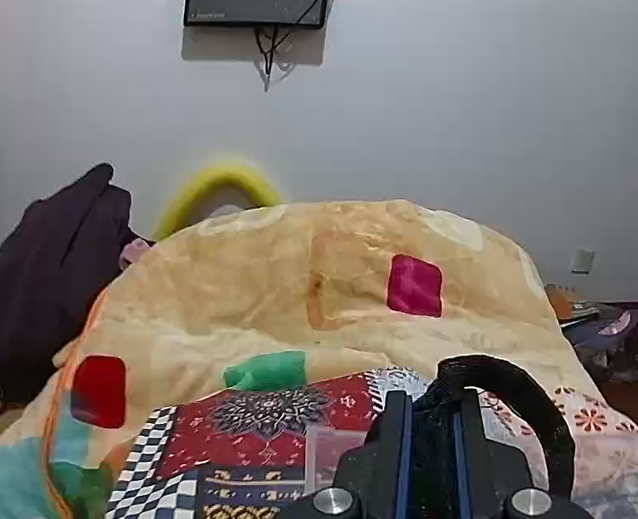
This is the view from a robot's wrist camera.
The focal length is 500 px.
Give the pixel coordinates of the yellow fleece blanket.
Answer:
column 306, row 284
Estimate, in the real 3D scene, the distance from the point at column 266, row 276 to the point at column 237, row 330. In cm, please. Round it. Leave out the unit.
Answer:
9
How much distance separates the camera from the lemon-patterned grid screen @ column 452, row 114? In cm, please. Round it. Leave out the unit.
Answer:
no lemon-patterned grid screen in this image
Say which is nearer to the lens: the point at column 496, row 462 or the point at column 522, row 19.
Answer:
point at column 496, row 462
